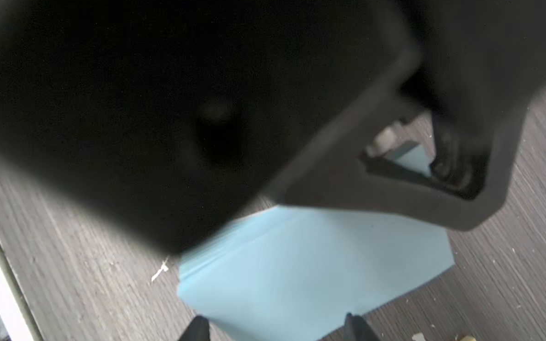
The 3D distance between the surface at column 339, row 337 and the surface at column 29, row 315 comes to 7.2 inches.
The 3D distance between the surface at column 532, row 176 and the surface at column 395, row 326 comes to 6.2 inches.
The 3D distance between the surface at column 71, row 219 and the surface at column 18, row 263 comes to 1.4 inches.
